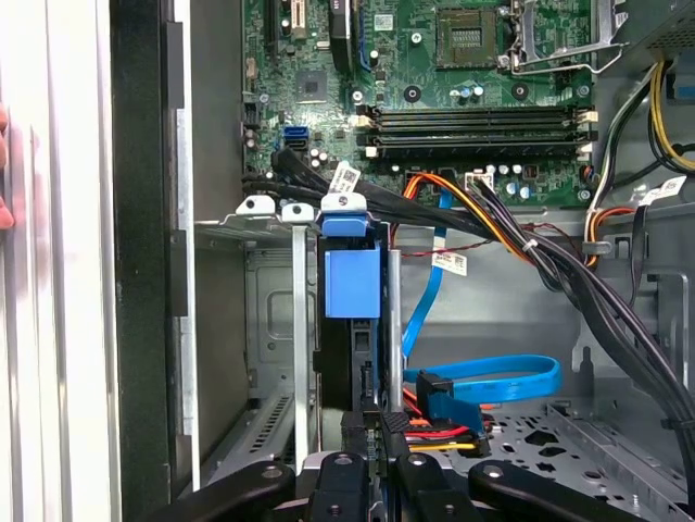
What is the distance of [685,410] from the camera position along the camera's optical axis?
0.185 metres

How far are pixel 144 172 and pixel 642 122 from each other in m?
0.325

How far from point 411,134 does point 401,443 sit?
0.719ft

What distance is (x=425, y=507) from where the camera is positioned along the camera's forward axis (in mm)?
87

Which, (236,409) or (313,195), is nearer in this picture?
(313,195)

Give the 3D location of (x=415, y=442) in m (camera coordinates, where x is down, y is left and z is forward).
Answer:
(0.068, -0.027, 0.165)

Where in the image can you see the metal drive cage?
[234,231]

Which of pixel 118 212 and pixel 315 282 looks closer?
pixel 118 212

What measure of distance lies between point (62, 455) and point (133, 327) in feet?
0.883

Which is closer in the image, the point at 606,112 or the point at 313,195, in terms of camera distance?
the point at 313,195

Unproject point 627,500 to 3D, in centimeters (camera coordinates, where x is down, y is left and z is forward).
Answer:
(11.0, -13.3, 20.0)

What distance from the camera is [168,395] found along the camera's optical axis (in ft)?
0.508

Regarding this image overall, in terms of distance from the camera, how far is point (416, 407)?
0.645 ft

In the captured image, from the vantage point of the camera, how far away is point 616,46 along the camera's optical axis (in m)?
0.272

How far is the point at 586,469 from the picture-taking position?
23.0cm

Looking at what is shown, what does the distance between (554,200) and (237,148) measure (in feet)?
0.728

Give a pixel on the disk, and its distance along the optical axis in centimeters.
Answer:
(353, 285), 16.6 centimeters

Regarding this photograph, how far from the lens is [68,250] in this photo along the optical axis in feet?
1.101

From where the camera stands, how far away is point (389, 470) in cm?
12.3
